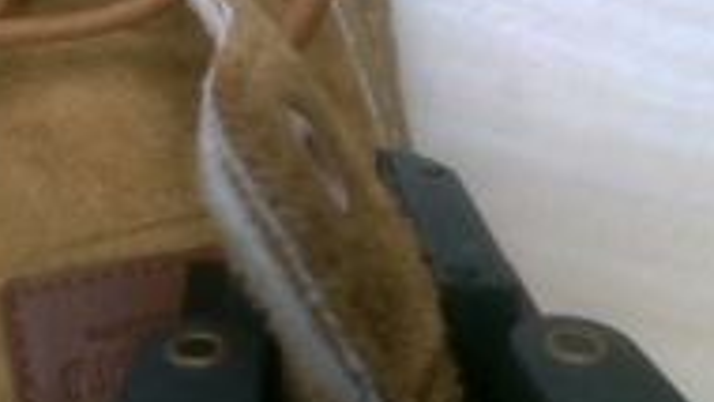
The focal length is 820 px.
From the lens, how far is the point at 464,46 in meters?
0.205

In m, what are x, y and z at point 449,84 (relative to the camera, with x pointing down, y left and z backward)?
(-0.029, -0.022, -0.206)

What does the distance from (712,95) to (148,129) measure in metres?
0.129

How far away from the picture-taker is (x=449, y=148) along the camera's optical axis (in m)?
0.207

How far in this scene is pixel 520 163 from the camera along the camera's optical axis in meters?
0.204

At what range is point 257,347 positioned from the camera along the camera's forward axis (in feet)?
0.242

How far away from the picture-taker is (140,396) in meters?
0.066

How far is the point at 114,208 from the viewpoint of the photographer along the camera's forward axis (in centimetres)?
14.4

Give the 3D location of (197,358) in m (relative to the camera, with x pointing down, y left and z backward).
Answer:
(0.014, 0.014, -0.073)

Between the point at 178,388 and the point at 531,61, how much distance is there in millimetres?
154

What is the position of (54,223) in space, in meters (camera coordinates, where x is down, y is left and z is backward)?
(0.004, 0.054, -0.142)

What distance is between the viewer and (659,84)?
0.651 feet

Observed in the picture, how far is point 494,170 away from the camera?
20.5cm

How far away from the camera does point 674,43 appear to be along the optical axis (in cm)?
19.8
